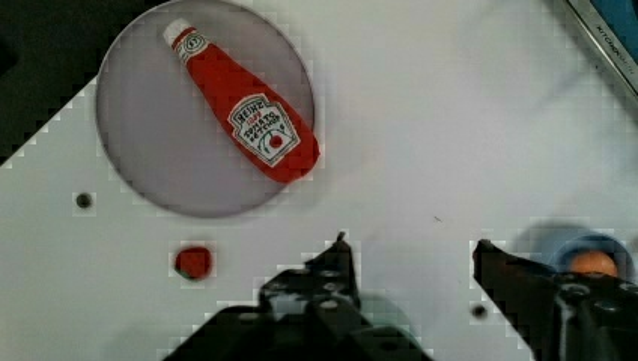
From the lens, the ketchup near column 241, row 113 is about 47.5 cm away.
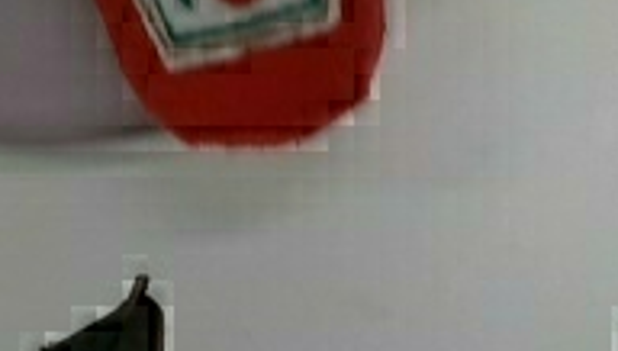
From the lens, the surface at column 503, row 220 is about 27.6 cm away.
